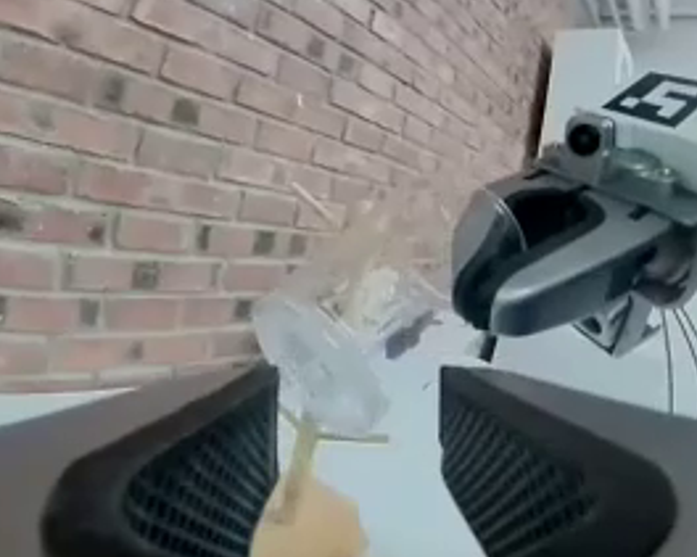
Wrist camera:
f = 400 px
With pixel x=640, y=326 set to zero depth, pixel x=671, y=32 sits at 162.8 cm.
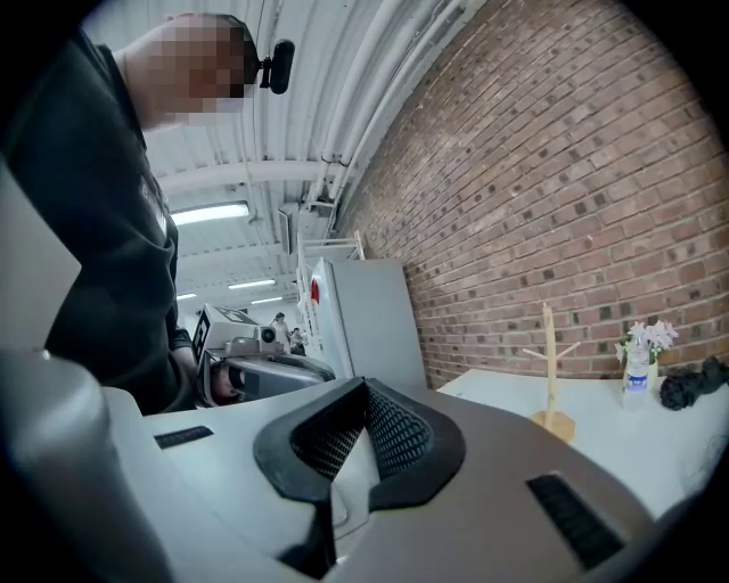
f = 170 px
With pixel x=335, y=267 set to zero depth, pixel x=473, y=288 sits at -18.7 cm.
